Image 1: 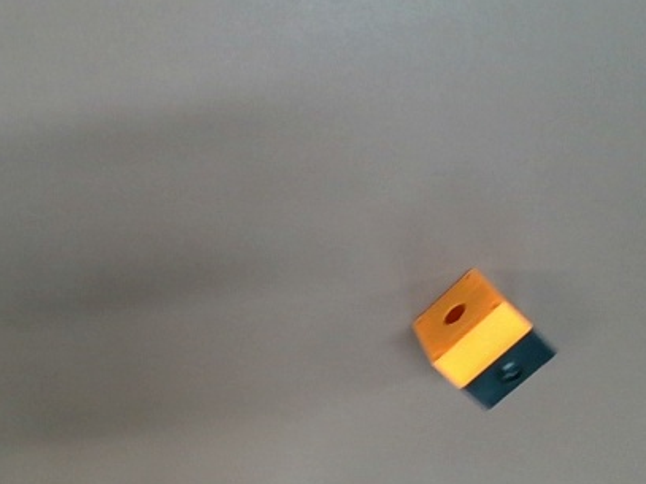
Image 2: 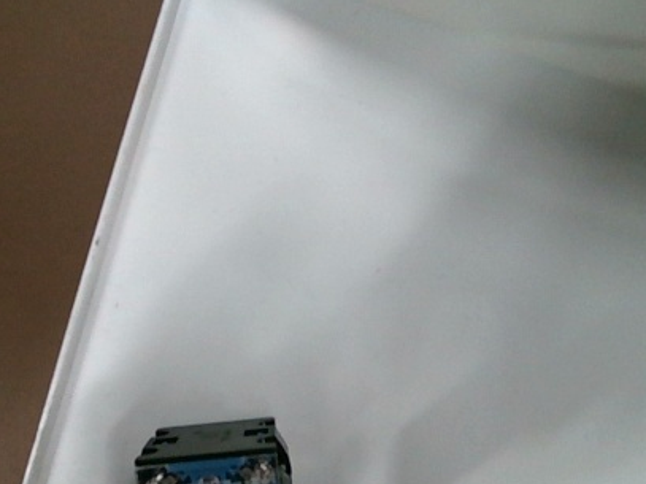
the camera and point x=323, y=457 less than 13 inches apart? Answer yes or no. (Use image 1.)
No.

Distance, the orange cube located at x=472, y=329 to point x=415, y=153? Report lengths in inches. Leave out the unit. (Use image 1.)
5.6

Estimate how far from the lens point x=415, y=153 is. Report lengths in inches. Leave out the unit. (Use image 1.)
19.6

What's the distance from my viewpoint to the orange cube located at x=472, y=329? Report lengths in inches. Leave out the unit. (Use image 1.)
18.6

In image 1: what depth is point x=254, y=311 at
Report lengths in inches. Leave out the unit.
20.7

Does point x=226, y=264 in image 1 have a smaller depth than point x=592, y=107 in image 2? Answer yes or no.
No.

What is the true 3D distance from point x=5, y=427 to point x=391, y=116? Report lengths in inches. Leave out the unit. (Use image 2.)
5.9

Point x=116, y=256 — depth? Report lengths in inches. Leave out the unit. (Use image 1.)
19.7

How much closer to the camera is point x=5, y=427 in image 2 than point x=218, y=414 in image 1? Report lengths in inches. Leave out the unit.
14.7

